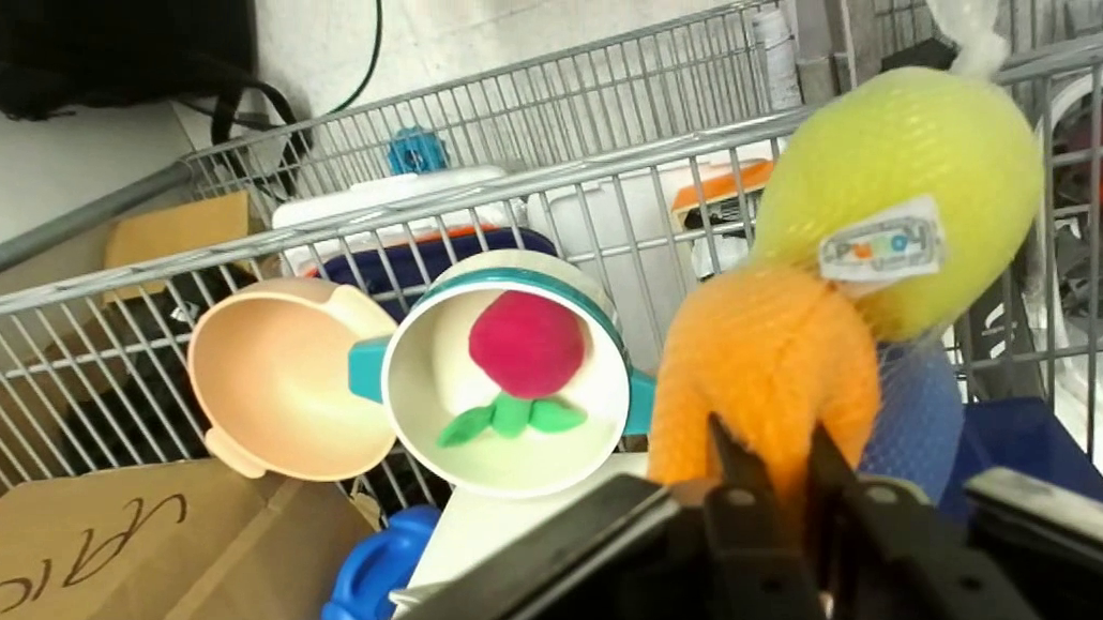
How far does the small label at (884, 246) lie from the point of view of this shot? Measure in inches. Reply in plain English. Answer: The estimated depth of the small label at (884, 246) from the camera is 6.6 in.
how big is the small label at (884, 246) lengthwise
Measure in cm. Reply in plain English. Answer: The physical length of the small label at (884, 246) comes to roughly 2.6 cm.
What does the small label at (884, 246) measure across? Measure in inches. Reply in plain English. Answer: The physical width of the small label at (884, 246) comes out to 0.6 in.
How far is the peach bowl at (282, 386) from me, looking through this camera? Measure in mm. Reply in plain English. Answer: The depth of the peach bowl at (282, 386) is 476 mm.
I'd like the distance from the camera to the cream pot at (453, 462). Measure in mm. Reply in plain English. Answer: The estimated depth of the cream pot at (453, 462) from the camera is 430 mm.
